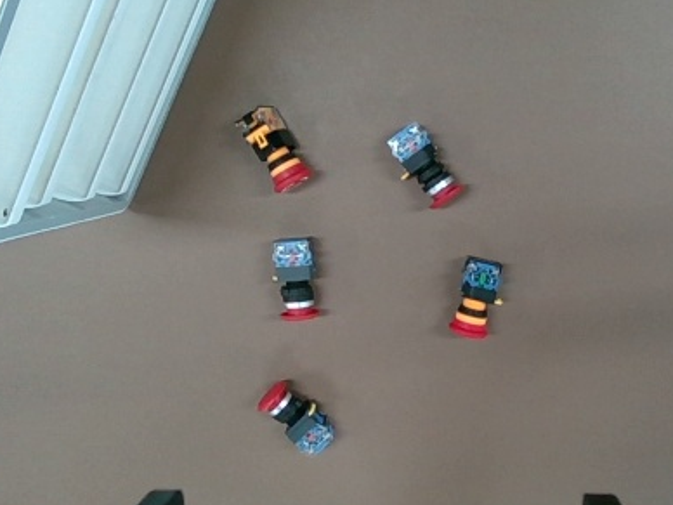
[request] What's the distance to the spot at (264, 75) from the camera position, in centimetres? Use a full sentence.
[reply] Looking through the camera, the spot at (264, 75) is about 64.6 cm away.
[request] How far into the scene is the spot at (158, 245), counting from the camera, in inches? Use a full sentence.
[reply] The depth of the spot at (158, 245) is 26.9 in.
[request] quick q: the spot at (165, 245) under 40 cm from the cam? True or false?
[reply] false
